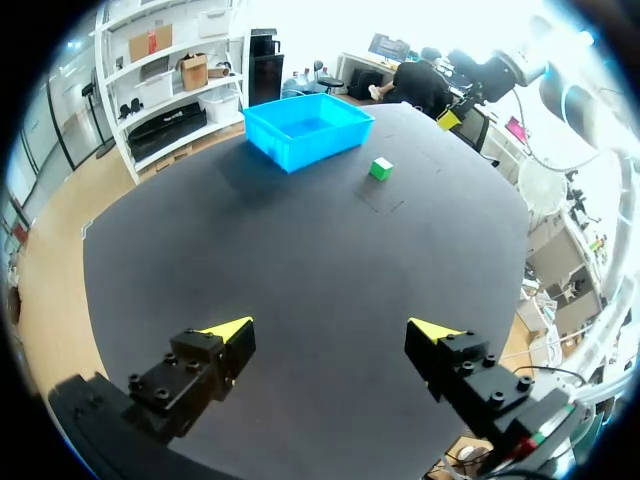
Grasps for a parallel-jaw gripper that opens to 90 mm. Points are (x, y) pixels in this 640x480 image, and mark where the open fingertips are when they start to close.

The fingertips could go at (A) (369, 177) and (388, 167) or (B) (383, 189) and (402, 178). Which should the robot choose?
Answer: A

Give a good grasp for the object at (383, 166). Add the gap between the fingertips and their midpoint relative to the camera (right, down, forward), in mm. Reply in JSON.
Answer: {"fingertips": [[369, 165], [390, 180]], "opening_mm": 52, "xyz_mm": [97, -140, 383]}

